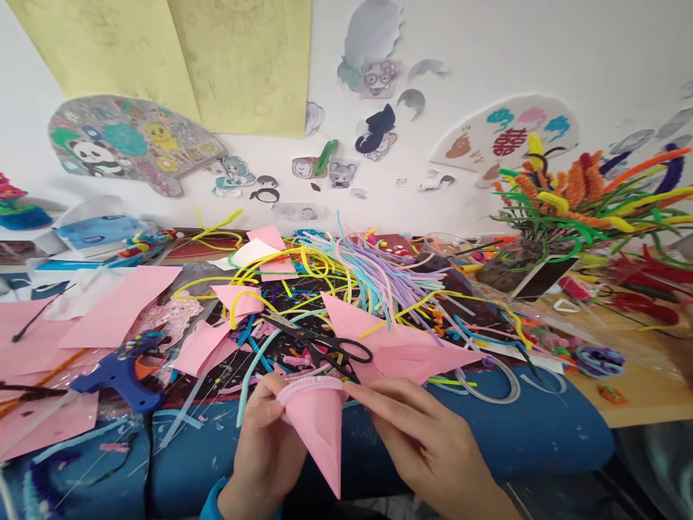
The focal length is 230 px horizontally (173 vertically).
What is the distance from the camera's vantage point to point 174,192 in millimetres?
502

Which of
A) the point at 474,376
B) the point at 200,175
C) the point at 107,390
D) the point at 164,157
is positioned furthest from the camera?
the point at 200,175

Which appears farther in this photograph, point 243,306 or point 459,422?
point 243,306

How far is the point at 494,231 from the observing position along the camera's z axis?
79.3 centimetres

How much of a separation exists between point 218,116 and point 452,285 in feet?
2.108

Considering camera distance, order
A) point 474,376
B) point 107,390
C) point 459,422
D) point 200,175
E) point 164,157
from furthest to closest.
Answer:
point 200,175 > point 164,157 > point 474,376 > point 107,390 > point 459,422

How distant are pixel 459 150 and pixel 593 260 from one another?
0.644m

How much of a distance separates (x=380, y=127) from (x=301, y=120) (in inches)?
6.31

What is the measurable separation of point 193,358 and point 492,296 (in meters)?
0.600

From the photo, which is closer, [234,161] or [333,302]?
[333,302]

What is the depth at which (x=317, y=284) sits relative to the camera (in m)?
0.468

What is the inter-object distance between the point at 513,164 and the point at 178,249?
0.856 meters

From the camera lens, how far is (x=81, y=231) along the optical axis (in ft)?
1.377

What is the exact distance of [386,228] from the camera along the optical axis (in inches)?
27.85

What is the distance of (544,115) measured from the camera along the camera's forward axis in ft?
1.761

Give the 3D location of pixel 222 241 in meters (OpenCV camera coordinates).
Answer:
(-0.310, -0.061, 0.543)

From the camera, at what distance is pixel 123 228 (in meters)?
0.460

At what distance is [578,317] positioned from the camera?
1.908ft

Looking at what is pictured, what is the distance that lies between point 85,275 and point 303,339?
439mm

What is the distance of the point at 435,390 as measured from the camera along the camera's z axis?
1.074ft

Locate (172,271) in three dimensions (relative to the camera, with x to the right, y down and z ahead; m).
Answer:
(-0.347, 0.030, 0.419)

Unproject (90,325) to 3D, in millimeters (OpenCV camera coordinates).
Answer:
(-391, 133, 303)

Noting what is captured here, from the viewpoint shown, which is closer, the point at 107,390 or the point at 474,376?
the point at 107,390
